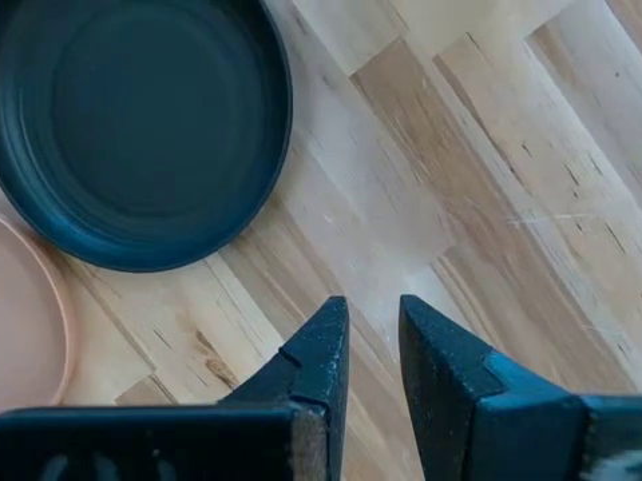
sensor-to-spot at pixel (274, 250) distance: 11.0in.
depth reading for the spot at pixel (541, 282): 10.2in.
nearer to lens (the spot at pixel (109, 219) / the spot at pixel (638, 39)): The spot at pixel (638, 39).
